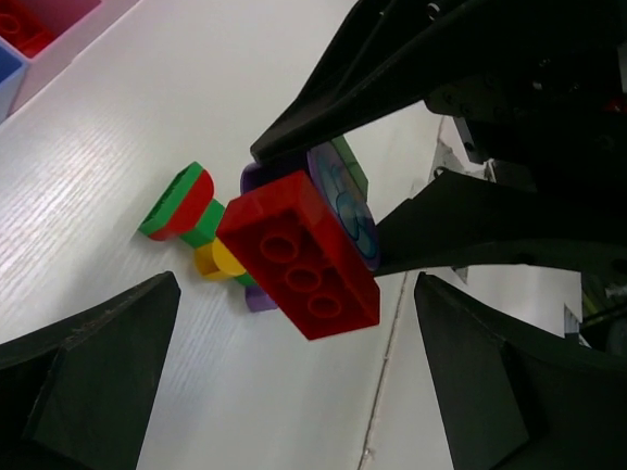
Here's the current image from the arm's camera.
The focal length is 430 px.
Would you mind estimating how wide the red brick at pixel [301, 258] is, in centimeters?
Roughly 3.7 cm
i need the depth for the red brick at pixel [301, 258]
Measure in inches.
Roughly 5.7 in
